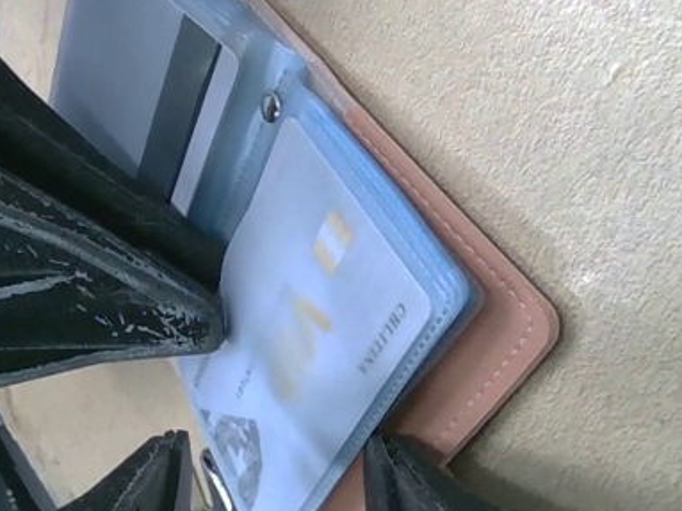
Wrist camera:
Prompt: Say the depth of the spot at pixel (622, 387). Use cm.
Response: Approx. 12.2 cm

Prompt: How far from the camera would you say the spot at pixel (292, 437) is? Use cm.
Response: Approx. 16.5 cm

Prompt: Judge whether the spot at pixel (672, 324) lies more than 18 cm away from the camera.
Response: No

Prompt: Measure how far the spot at pixel (294, 442) and the spot at pixel (102, 264) are from each other. Use cm.
Response: Approx. 5.6 cm

Prompt: Please report the distance between the lens and the spot at pixel (401, 287). Use cm.
Response: Approx. 13.4 cm

